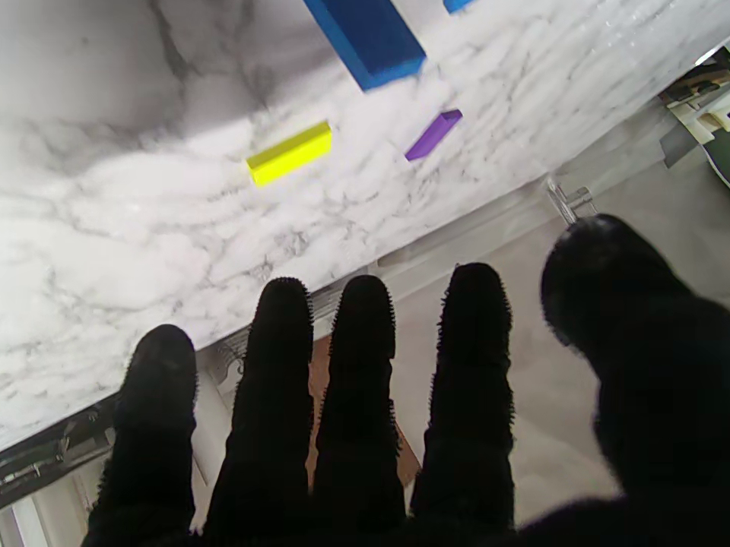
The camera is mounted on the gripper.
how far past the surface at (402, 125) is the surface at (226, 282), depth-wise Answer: 8.9 centimeters
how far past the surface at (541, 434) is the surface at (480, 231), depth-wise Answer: 12.1 centimeters
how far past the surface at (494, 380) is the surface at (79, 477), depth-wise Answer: 38.5 centimeters
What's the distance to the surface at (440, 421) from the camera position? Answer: 11.7 centimeters
